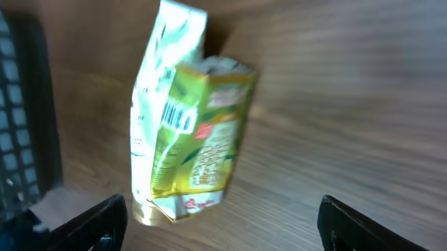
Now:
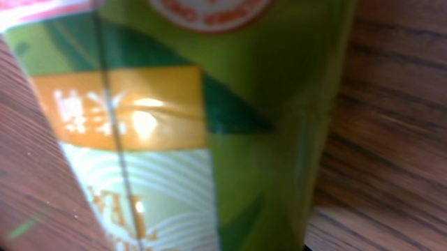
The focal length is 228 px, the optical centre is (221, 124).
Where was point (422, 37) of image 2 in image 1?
out of view
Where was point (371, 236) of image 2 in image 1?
out of view
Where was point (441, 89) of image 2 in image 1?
out of view
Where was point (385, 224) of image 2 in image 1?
out of view
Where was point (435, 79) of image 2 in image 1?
out of view
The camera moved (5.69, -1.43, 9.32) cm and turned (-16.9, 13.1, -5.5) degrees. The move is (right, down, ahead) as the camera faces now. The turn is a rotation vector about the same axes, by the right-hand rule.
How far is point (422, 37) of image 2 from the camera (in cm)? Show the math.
Same point in image 1: out of view, so can't triangulate
Estimated depth ~ 5.7 cm
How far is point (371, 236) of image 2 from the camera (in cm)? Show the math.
Same point in image 1: out of view, so can't triangulate
Estimated depth ~ 8.6 cm
